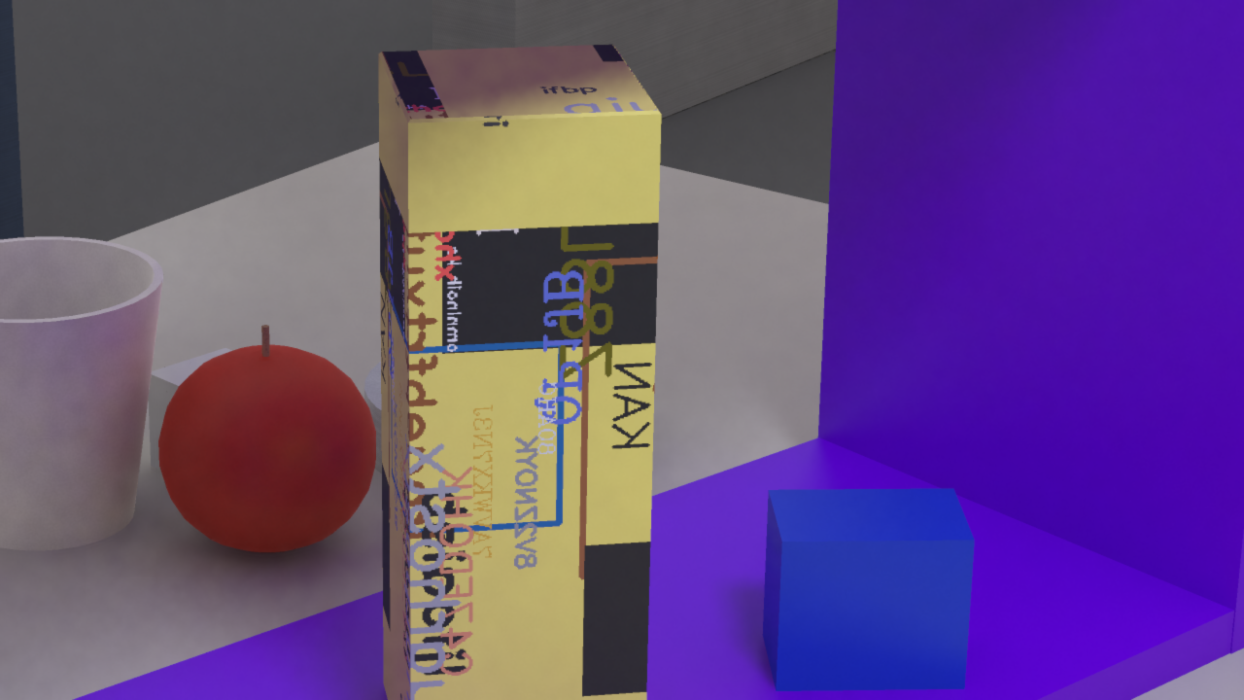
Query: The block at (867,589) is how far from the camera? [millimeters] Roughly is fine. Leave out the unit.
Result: 911
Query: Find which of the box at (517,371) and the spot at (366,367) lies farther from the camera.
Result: spot at (366,367)
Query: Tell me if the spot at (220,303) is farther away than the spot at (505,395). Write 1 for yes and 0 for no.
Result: 1
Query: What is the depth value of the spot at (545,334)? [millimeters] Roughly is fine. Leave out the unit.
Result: 819
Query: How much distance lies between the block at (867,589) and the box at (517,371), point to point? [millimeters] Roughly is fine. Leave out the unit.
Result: 148
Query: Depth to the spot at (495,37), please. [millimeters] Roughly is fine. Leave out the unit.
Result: 3685
